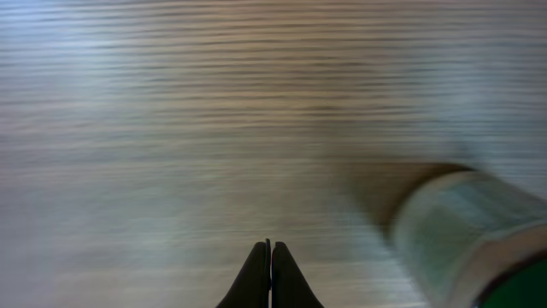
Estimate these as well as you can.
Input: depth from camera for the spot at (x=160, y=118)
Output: 12.8 centimetres
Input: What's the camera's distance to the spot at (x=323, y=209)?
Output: 14.7 centimetres
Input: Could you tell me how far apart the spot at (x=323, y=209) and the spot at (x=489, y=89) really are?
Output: 9.7 centimetres
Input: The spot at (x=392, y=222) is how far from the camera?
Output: 15.1 centimetres
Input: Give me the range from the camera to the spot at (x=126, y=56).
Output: 11.9 centimetres
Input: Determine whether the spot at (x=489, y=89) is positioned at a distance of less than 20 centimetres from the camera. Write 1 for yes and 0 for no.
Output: 1
